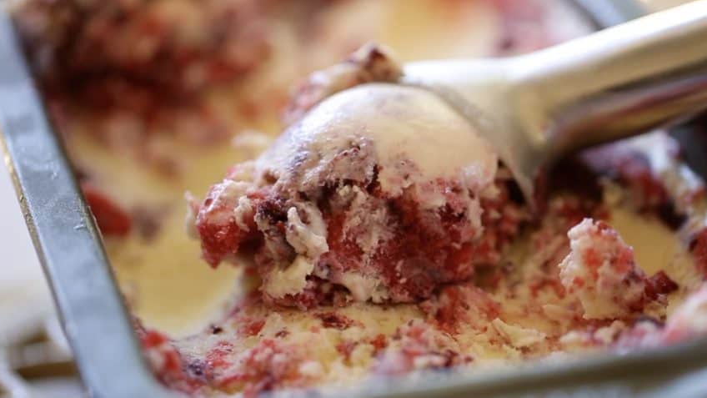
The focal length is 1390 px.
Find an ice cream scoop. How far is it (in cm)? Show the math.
Pixel: (360, 201)
Edges: (201, 234), (496, 175)
Span in the image = √((496 - 201)² + (234 - 175)²) = 301 px
Physical span ≈ 6.1 cm
Distance from the camera = focal length · physical span / span in the image = 1390 · 6.1 / 301 = 28.2 cm
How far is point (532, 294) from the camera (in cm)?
29.2
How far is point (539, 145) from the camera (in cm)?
30.6
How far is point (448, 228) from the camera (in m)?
0.286
